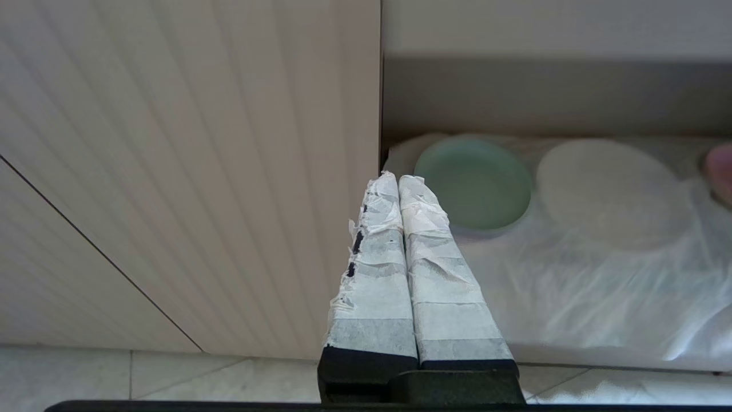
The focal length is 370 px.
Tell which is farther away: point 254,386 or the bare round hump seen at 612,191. Point 254,386 is the more distant one.
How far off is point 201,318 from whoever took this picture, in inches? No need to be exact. It's 27 in away.
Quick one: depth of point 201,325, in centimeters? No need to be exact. It's 72 cm away.
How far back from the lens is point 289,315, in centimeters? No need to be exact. Roughly 66 cm.
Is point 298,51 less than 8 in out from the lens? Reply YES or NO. NO.
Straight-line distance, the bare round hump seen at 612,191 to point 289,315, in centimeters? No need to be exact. Looks like 60 cm.
